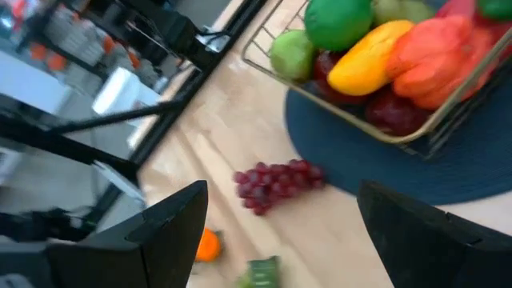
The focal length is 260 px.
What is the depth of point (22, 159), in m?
5.269
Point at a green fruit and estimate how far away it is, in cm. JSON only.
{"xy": [338, 19], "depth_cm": 26.7}
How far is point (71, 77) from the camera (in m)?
2.243
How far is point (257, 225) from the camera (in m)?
0.394
